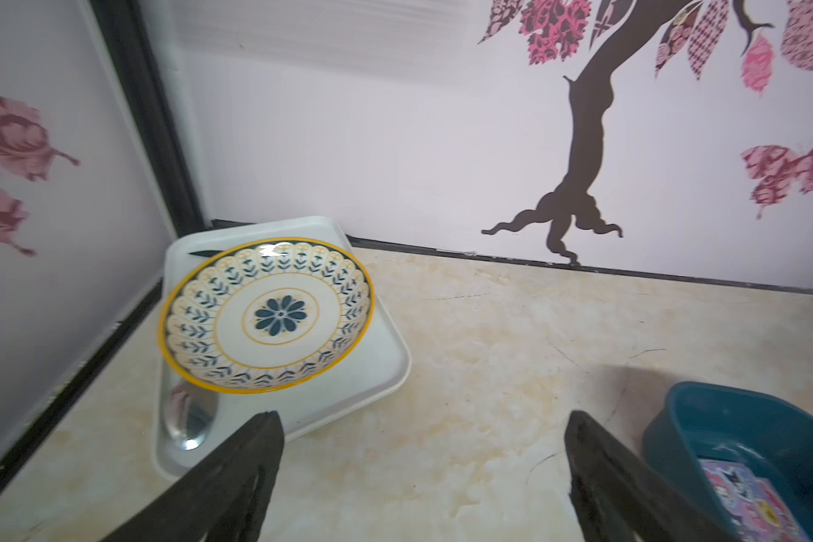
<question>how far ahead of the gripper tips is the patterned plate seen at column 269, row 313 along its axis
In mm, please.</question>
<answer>213 millimeters</answer>
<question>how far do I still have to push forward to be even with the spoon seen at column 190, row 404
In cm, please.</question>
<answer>11.5 centimeters</answer>
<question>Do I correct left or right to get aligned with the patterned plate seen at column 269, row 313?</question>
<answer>left</answer>
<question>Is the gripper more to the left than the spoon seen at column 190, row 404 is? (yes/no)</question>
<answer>no</answer>
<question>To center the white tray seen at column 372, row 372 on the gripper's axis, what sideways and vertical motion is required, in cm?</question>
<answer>4.4 centimeters to the left, then 14.9 centimeters down</answer>
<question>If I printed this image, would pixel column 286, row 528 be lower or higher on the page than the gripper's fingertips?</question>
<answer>lower</answer>
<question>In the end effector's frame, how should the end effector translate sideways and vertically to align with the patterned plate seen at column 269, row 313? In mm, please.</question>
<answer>163 millimeters to the left, then 116 millimeters down</answer>
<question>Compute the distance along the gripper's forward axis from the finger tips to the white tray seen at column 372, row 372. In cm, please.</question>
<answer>16.6 centimeters</answer>
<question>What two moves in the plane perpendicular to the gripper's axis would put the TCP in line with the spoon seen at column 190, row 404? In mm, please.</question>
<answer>191 millimeters to the left, then 132 millimeters down</answer>
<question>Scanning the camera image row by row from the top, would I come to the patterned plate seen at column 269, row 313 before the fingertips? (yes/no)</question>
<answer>yes</answer>
